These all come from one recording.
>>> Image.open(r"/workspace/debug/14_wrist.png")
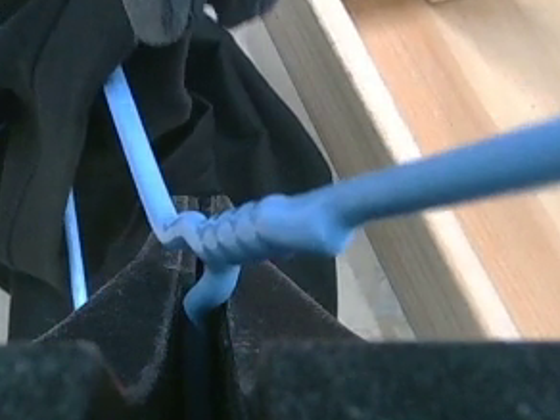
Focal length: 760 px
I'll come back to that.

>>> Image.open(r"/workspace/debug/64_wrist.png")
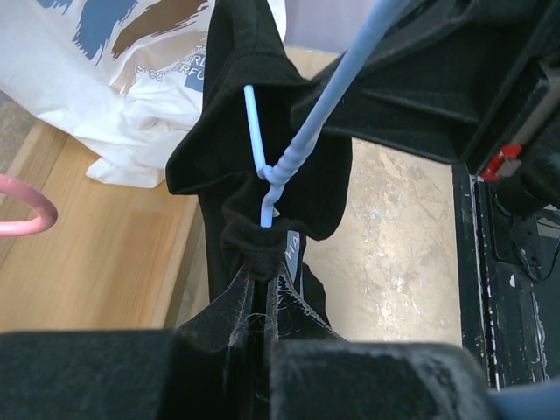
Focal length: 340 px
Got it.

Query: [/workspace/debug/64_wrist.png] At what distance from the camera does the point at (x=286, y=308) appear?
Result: roughly 0.093m
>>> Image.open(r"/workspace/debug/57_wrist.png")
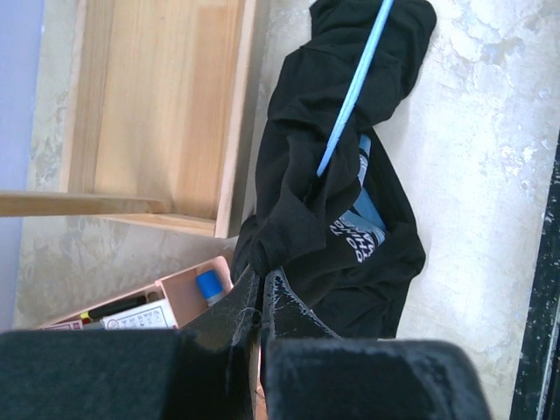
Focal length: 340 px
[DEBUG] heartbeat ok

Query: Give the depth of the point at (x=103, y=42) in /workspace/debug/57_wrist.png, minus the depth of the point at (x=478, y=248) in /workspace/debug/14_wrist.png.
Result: 0.078m
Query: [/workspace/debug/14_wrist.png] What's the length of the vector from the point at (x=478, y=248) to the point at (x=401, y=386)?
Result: roughly 0.357m
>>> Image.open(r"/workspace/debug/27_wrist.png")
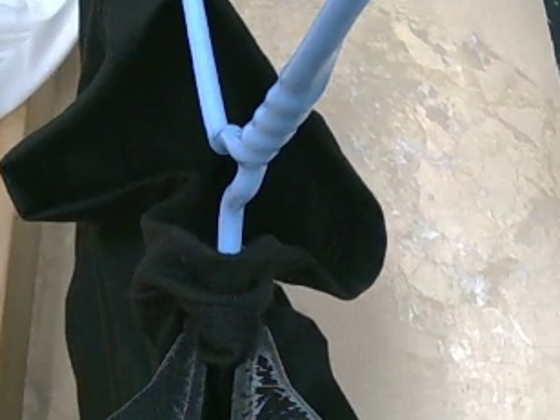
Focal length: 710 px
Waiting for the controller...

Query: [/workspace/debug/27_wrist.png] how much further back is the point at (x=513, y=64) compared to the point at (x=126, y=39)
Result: roughly 0.364m
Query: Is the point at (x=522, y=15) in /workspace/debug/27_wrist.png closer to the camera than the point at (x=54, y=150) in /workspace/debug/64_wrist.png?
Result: no
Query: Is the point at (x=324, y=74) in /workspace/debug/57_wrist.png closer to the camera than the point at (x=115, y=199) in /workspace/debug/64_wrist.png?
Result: yes
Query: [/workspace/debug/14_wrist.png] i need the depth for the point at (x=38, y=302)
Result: roughly 0.276m
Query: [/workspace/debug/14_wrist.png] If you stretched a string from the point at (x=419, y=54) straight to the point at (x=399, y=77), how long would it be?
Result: roughly 0.021m
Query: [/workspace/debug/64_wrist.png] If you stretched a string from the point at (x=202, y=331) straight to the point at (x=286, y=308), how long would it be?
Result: roughly 0.026m
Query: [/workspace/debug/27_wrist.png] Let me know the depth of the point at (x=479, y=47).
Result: roughly 0.529m
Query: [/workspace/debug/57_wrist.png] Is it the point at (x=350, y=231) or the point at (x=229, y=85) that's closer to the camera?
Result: the point at (x=350, y=231)
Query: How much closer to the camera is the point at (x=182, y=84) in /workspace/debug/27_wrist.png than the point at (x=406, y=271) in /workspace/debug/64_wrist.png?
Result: 0.301m
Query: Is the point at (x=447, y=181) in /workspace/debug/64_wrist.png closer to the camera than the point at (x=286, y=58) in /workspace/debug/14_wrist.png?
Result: no
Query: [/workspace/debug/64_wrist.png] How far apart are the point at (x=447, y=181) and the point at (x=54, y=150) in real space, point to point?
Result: roughly 0.582m
